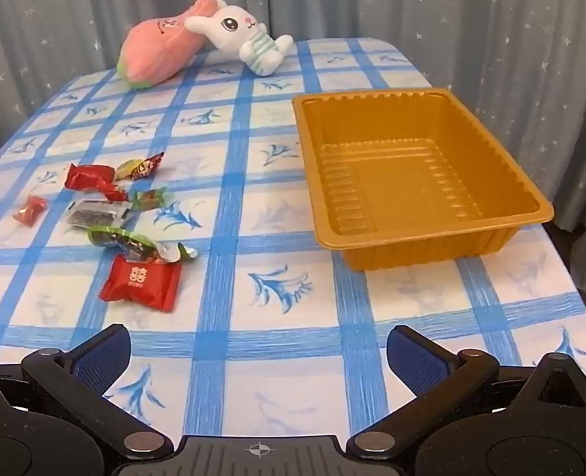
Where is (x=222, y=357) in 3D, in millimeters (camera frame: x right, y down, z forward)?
(-53, 91, 288)

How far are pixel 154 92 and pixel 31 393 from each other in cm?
70.6

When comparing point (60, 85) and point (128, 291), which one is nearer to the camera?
point (128, 291)

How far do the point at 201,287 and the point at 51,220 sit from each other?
0.799ft

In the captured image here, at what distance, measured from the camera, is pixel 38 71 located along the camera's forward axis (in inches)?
33.44

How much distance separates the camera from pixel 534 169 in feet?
3.629

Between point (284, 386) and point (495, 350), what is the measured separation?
166 mm

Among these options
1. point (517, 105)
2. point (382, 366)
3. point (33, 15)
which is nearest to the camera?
point (382, 366)

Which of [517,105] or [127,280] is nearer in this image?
[127,280]

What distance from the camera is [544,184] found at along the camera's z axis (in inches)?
43.82

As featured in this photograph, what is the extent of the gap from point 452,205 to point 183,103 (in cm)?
45.4

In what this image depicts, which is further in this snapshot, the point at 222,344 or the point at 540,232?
the point at 540,232

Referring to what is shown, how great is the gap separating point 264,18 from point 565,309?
0.845m

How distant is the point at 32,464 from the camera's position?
42 mm

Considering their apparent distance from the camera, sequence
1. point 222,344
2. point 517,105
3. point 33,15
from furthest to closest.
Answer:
point 517,105 → point 33,15 → point 222,344

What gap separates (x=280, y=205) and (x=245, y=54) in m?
0.362

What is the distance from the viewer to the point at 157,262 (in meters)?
0.338

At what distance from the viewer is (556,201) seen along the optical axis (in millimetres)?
1276

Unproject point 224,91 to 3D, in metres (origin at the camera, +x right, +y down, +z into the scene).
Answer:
(-0.114, -0.252, 0.637)

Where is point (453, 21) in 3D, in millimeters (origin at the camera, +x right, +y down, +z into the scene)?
(409, -529, 815)

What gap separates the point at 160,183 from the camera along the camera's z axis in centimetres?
45.9

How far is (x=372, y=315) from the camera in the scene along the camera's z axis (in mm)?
308

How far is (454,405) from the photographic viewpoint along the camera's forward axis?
6.8 centimetres
